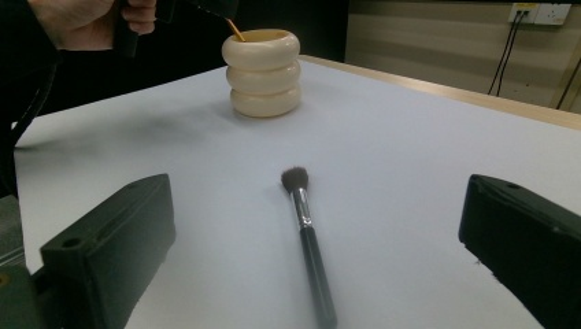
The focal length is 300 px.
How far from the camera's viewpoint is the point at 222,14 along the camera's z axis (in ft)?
1.119

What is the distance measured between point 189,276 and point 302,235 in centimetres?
8.4

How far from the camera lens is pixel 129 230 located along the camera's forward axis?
65mm

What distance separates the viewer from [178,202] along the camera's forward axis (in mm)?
275

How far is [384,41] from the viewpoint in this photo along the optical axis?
1.543 m

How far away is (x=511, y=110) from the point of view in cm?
42.2

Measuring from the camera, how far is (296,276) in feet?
0.663

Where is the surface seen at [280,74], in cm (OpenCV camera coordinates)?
(-1.3, -11.3, 37.7)

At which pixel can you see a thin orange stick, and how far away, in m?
(235, 29), 0.395 m

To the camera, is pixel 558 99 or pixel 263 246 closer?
pixel 263 246

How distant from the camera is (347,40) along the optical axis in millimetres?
1686

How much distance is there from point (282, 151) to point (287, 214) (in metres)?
0.100

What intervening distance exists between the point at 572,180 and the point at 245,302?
29.7 centimetres

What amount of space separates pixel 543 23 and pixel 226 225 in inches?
55.80

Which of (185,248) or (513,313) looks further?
(185,248)

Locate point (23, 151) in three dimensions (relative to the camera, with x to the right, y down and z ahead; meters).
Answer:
(-0.344, -0.016, 0.381)

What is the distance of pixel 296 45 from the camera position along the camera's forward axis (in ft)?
1.237

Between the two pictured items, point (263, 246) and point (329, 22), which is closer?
point (263, 246)
